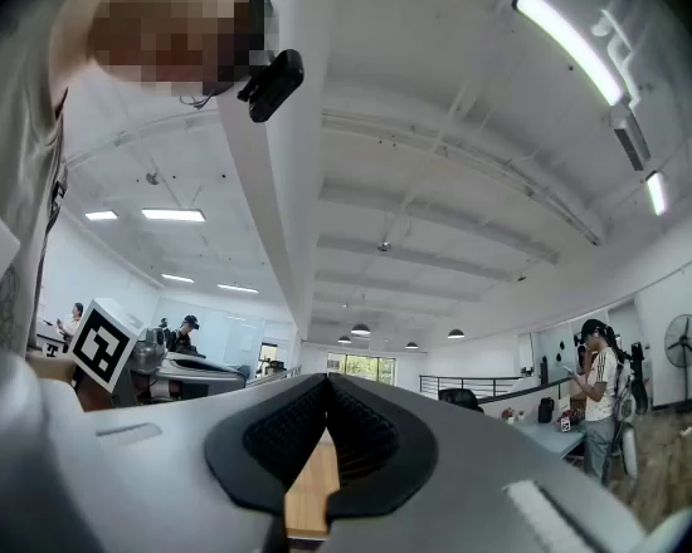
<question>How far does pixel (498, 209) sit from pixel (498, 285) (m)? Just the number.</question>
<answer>3.711</answer>
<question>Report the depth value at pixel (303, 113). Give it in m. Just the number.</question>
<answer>1.137</answer>
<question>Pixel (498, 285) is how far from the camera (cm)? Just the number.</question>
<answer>524.5</answer>
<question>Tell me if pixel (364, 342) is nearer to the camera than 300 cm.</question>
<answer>No</answer>
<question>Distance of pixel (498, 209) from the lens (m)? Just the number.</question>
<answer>2.694</answer>
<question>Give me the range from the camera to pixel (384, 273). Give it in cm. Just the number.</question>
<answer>520.8</answer>
